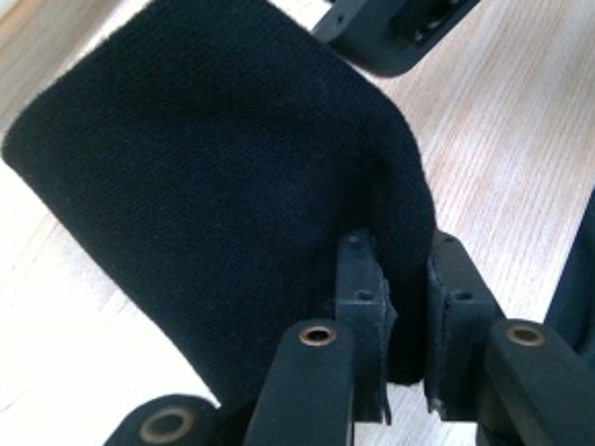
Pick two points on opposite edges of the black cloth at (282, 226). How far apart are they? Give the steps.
True size ~ 8.1 cm
Edge pixels: (113, 36), (417, 377)
Apparent size = sqrt((417 - 113)**2 + (377 - 36)**2) = 457 px
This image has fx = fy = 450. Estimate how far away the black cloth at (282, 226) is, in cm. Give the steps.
Distance = focal length * true size / apparent size = 450 * 8.1 / 457 = 8.0 cm
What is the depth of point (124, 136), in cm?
7.5
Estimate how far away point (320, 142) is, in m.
0.086
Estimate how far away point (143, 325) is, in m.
0.127
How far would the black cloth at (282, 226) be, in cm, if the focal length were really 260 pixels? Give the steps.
Distance = focal length * true size / apparent size = 260 * 8.1 / 457 = 4.6 cm
